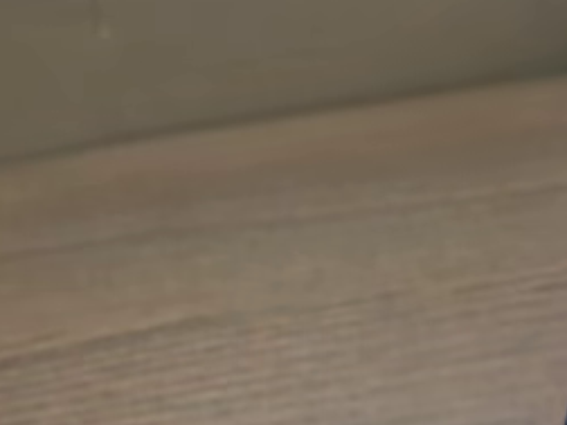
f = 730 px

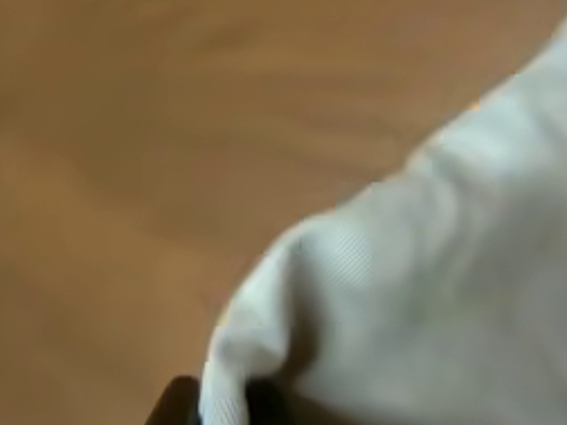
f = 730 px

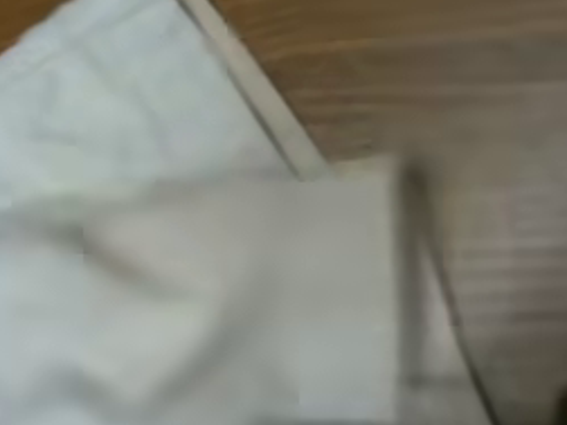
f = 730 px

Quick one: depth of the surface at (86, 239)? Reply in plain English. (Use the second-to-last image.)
Along the camera's viewing axis, the surface at (86, 239) is 42.6 cm out.
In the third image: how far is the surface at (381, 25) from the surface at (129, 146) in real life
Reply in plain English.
The distance from the surface at (129, 146) to the surface at (381, 25) is 8.6 cm.
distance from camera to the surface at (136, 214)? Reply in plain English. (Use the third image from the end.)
The surface at (136, 214) appears at a camera distance of 53.5 cm.
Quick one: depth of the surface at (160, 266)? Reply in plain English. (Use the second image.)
The z-distance from the camera to the surface at (160, 266) is 39.8 cm.
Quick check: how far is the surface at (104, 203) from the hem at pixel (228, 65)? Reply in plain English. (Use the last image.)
The hem at pixel (228, 65) lies at a distance from the surface at (104, 203) of about 5.8 cm.
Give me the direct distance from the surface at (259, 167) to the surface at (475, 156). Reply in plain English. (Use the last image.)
Between the surface at (259, 167) and the surface at (475, 156), the distance is 5.9 cm.
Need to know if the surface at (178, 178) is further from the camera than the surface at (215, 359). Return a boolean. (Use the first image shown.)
true
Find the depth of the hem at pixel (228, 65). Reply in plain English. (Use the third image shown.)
Looking through the camera, the hem at pixel (228, 65) is about 21.9 cm away.
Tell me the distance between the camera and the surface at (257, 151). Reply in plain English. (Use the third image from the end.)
The distance between the lens and the surface at (257, 151) is 59.2 cm.
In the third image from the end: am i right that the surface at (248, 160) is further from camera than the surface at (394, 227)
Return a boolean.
true
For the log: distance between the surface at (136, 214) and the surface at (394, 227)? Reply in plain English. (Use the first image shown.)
A string stretched from the surface at (136, 214) to the surface at (394, 227) would measure 19.0 cm.
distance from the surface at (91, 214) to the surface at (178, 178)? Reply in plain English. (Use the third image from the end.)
The surface at (178, 178) lies at a distance from the surface at (91, 214) of about 7.4 cm.
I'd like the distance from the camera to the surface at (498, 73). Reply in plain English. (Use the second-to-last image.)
The distance from the camera to the surface at (498, 73) is 32.9 cm.
